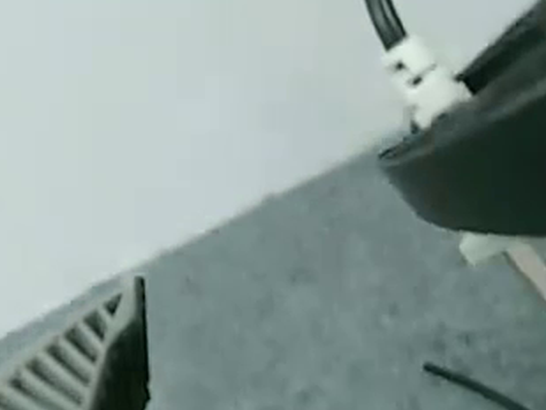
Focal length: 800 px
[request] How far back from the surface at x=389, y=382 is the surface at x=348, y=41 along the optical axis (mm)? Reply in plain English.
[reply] The depth of the surface at x=348, y=41 exceeds that of the surface at x=389, y=382 by 183 mm.
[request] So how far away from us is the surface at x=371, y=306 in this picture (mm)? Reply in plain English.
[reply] The camera is separated from the surface at x=371, y=306 by 368 mm.
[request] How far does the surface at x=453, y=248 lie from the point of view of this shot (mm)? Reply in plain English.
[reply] The surface at x=453, y=248 lies at roughly 388 mm from the camera.
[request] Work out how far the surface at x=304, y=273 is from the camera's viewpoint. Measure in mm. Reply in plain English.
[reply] Measured from the camera, the surface at x=304, y=273 is 409 mm away.
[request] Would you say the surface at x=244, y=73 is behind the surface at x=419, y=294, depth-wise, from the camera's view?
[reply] yes
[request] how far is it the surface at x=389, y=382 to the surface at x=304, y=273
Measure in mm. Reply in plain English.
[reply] The surface at x=304, y=273 lies at a distance from the surface at x=389, y=382 of about 99 mm.
